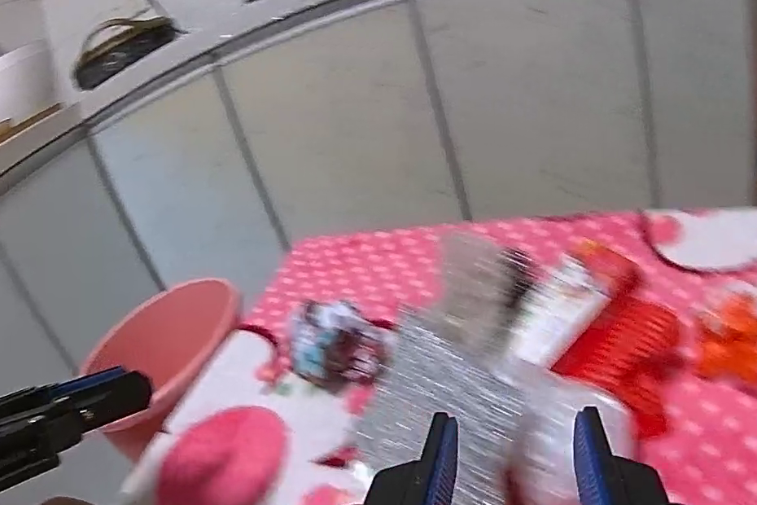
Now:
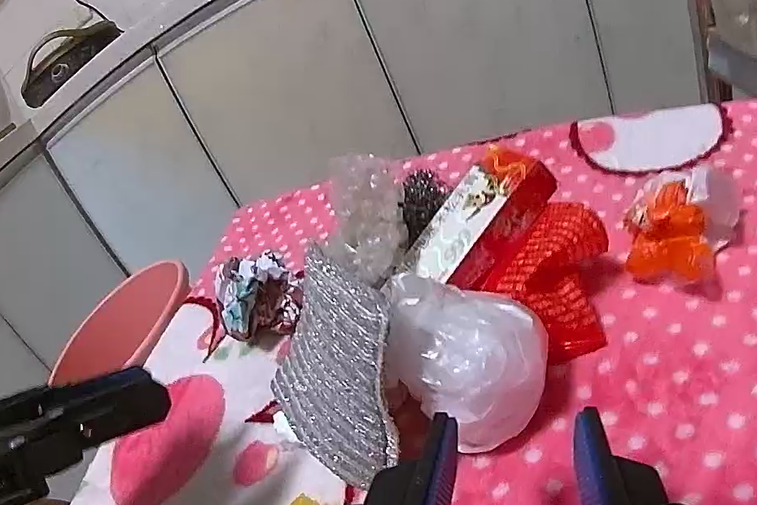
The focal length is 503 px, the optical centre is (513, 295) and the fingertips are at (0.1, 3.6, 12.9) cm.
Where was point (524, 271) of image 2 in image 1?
[610, 362]
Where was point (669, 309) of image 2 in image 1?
[727, 406]
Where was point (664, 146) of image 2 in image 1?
[727, 248]
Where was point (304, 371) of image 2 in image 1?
[396, 429]
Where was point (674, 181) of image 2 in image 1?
[743, 291]
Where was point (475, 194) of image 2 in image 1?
[572, 285]
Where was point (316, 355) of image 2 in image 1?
[406, 415]
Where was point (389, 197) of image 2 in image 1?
[491, 278]
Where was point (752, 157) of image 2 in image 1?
out of view
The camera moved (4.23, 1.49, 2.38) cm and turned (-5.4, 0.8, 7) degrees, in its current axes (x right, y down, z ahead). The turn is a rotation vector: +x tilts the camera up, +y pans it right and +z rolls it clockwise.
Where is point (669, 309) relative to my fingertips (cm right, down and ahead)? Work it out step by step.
Match in image 1: (727, 406)
Lens distortion: too large to triangulate
Estimated depth ≈ 23.1 cm
Right of the camera ≈ 7.4 cm
Down from the camera ≈ 0.7 cm
From the fingertips = (right, down, depth) − fingertips = (7.4, 0.7, 23.1) − (0.1, 3.6, 12.9) = (7.3, -2.9, 10.2) cm
Between the fingers? no
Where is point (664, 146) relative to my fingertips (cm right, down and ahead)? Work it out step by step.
Match in image 1: (727, 248)
Lens distortion: too large to triangulate
Estimated depth ≈ 32.1 cm
Right of the camera ≈ 10.3 cm
Down from the camera ≈ -10.2 cm
From the fingertips = (right, down, depth) − fingertips = (10.3, -10.2, 32.1) − (0.1, 3.6, 12.9) = (10.2, -13.8, 19.2) cm
Between the fingers? no
